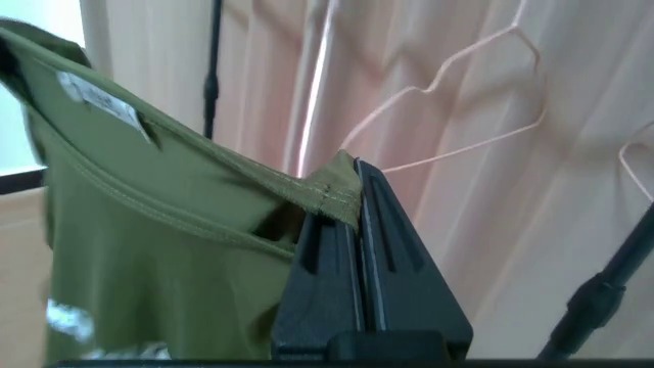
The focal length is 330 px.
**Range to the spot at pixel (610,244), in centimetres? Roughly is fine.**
49 centimetres

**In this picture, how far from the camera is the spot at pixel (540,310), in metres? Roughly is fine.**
0.58 metres

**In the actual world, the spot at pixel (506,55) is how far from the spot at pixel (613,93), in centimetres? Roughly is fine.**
14 centimetres

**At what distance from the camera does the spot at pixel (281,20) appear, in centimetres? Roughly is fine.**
64 centimetres

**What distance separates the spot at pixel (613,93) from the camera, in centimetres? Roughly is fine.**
43 centimetres

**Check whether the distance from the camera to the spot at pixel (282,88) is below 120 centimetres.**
yes

